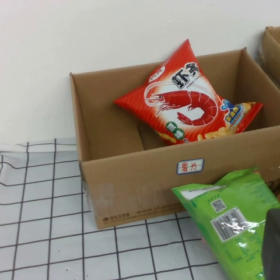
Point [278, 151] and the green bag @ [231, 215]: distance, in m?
0.135 m.

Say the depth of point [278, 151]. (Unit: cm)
49.7 cm.

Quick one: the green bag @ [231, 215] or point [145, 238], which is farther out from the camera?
Point [145, 238].

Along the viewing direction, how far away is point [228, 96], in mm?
691 mm.

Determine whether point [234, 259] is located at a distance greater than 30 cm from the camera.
Yes.

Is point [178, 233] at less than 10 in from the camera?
No.

